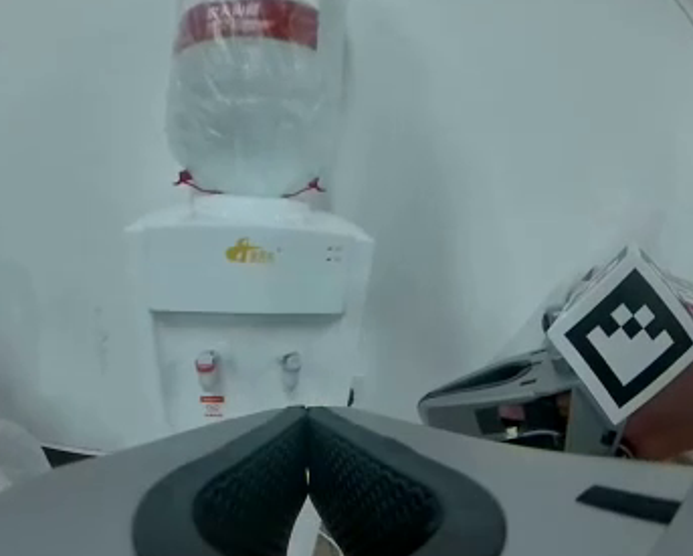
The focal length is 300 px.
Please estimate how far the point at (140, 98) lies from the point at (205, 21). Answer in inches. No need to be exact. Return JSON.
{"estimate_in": 11}
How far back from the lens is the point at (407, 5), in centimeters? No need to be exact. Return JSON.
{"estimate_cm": 52}
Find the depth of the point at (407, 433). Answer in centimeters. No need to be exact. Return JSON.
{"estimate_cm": 9}
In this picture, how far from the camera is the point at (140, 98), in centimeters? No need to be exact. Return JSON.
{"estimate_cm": 44}
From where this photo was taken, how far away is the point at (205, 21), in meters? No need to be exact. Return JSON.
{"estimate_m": 0.27}
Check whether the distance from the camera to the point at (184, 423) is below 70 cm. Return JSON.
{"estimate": true}
